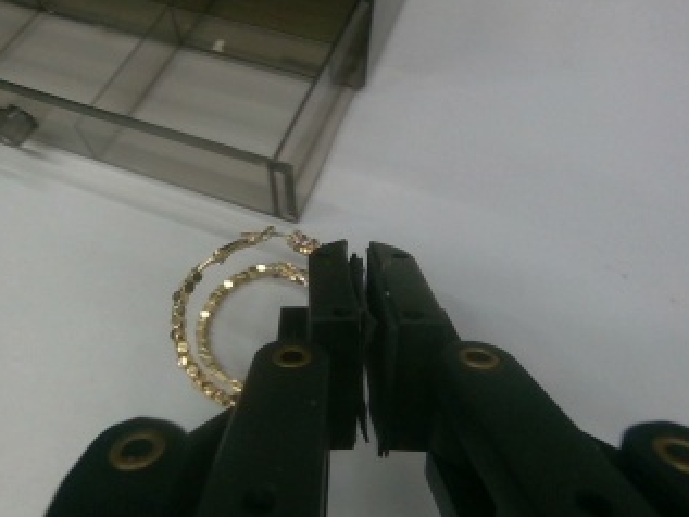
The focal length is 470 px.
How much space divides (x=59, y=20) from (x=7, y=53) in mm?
27

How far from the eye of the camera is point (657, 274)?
15.9 cm

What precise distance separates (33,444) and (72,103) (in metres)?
0.102

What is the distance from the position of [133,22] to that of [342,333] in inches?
7.72

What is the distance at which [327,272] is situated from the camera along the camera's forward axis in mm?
89

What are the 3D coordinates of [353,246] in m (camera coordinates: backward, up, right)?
(-0.157, 0.004, 0.003)

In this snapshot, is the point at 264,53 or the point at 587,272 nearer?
the point at 587,272

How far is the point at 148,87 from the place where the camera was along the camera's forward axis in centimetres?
18.6

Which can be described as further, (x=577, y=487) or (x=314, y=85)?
(x=314, y=85)

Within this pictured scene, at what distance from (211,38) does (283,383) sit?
0.599 ft

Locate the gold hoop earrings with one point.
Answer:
(224, 313)

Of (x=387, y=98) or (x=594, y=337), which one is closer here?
(x=594, y=337)

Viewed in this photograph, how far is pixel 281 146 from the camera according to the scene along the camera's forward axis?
0.137 m

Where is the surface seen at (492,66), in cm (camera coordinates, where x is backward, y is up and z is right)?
(-20.3, 8.1, 6.2)

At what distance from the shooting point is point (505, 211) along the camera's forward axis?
0.167m

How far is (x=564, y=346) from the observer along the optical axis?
0.476ft

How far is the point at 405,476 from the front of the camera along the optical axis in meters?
0.125

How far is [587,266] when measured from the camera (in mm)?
159
